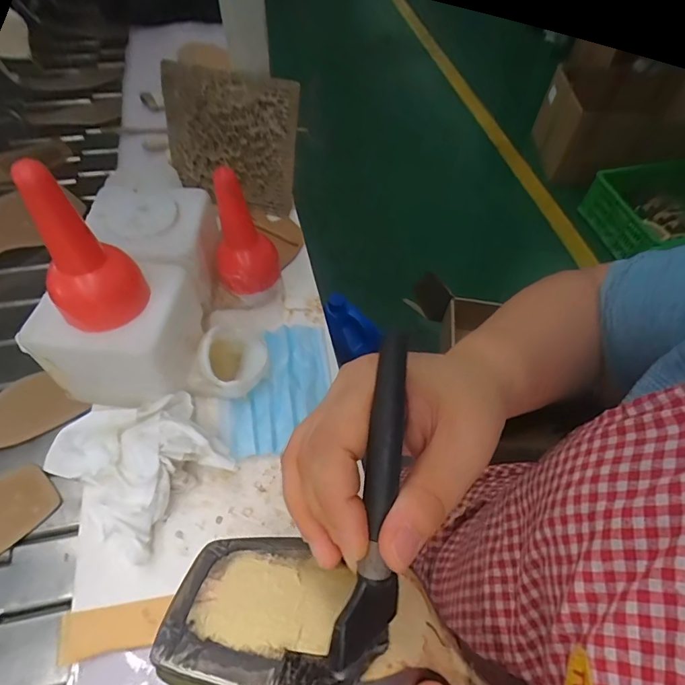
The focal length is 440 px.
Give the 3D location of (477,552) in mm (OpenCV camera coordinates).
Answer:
(102, 160, 333)

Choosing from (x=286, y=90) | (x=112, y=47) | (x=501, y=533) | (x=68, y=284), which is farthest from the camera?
(x=112, y=47)

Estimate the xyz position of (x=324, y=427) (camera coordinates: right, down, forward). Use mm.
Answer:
(-7, 34, 173)

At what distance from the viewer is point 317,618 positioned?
0.192 metres

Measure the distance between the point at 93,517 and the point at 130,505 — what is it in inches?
2.01

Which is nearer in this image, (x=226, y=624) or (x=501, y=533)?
(x=226, y=624)

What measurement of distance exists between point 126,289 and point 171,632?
0.280 m

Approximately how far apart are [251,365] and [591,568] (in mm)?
327

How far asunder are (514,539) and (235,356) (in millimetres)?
323

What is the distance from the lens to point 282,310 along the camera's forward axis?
20.78 inches

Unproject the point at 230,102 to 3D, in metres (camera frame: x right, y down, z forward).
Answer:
(-0.137, -0.294, 0.537)

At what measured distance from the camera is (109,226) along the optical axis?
43.4cm

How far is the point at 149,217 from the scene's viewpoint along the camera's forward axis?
441mm

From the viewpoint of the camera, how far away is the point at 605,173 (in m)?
1.794

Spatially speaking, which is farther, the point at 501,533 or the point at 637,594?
the point at 501,533

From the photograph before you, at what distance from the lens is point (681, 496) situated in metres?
0.198

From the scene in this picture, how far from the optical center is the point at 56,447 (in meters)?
0.394

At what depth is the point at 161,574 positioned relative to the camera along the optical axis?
0.367m

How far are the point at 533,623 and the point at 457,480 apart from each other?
0.160 m

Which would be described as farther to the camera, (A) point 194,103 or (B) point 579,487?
(A) point 194,103

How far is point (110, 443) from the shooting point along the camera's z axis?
41.7 centimetres

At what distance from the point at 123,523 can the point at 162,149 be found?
1.692ft

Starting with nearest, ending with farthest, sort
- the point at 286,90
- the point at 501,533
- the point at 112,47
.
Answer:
1. the point at 501,533
2. the point at 286,90
3. the point at 112,47
